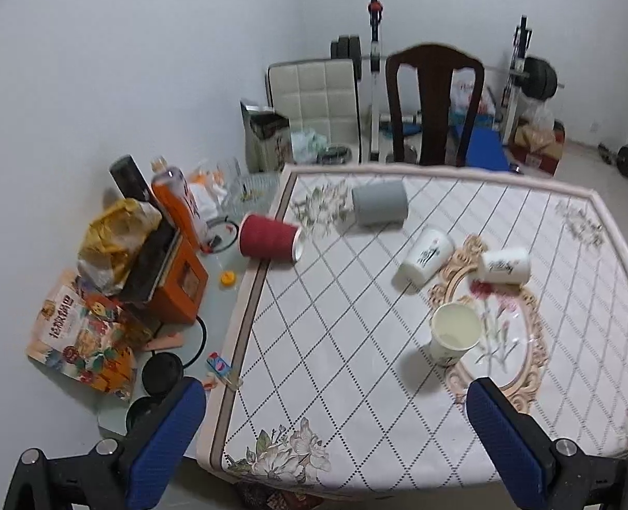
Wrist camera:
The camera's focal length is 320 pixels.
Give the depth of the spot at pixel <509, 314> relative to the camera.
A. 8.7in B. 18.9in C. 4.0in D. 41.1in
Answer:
B
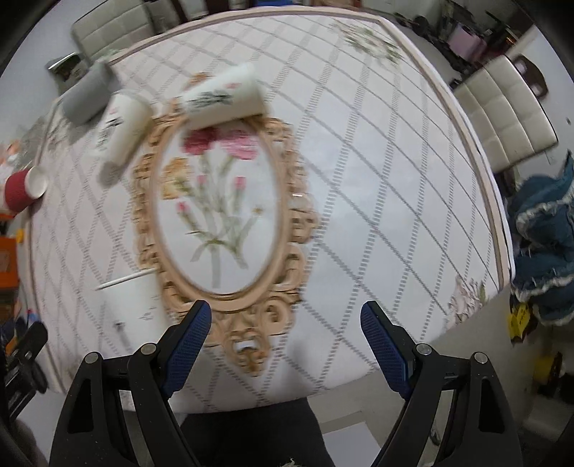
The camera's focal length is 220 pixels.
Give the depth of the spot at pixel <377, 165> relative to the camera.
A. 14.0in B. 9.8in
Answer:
B
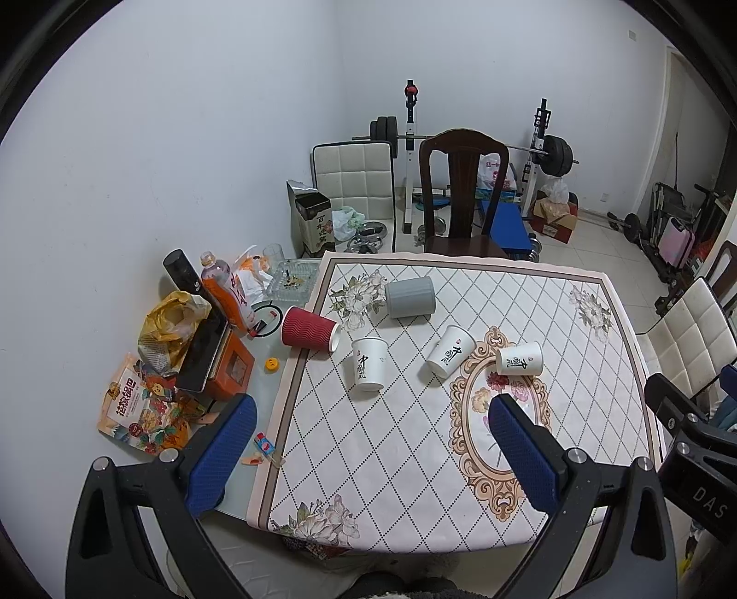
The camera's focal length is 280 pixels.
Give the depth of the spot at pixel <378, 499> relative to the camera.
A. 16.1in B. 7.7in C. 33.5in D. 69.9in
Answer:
A
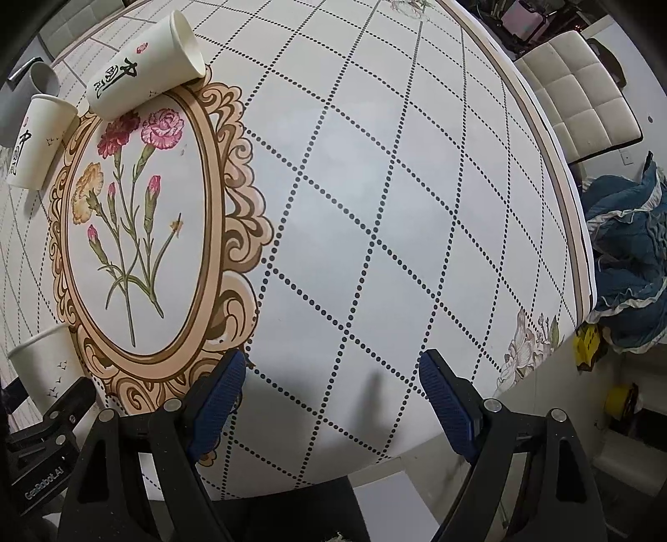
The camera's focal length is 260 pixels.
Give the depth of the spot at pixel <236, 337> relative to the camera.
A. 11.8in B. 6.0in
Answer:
B
